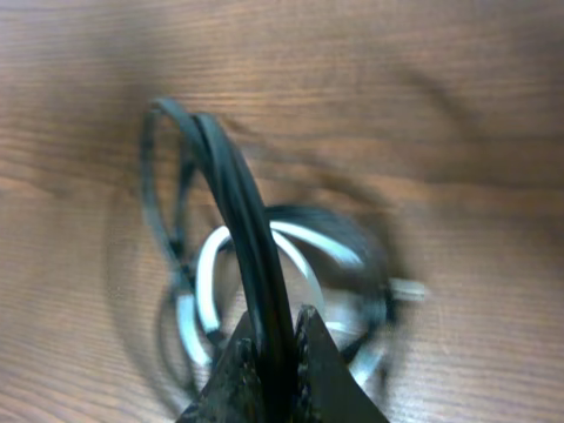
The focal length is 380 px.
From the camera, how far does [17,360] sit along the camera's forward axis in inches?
12.08

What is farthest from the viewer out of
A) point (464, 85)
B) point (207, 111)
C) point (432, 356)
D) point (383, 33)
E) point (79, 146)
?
point (79, 146)

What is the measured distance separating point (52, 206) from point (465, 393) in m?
0.342

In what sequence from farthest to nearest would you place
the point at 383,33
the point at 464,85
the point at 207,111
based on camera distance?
the point at 207,111 > the point at 383,33 > the point at 464,85

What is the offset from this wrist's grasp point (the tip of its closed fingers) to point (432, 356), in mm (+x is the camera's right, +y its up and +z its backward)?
(92, -51, -131)

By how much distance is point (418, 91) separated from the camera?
258 millimetres

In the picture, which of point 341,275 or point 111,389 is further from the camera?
point 111,389

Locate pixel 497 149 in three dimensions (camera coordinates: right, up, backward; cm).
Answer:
(13.3, 3.8, -23.8)

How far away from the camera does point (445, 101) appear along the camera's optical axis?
0.252 metres

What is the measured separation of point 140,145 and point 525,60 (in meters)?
0.283

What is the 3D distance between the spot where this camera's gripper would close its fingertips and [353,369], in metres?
0.162

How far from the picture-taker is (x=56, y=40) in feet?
1.196

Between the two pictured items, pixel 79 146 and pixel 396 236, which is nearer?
pixel 396 236

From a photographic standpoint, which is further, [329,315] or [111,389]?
[111,389]

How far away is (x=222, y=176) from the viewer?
0.284 feet

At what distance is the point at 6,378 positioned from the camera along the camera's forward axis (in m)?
0.306

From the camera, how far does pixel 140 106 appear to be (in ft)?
1.052

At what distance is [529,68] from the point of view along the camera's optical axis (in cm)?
24.2

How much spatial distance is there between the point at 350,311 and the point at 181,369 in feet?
0.414

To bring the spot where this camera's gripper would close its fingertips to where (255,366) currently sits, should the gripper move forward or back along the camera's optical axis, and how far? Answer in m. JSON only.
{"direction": "back", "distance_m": 0.018}

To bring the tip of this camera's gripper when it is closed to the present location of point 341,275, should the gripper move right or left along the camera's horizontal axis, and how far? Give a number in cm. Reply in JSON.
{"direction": "right", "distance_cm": 4.1}

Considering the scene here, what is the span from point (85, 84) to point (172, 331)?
0.784 feet

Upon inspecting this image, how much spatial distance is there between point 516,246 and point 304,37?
0.205 m

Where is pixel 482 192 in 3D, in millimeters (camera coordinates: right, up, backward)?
(122, 12, -236)

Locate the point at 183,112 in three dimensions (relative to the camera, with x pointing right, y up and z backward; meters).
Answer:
(-0.080, 0.081, -0.306)

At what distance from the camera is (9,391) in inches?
11.93
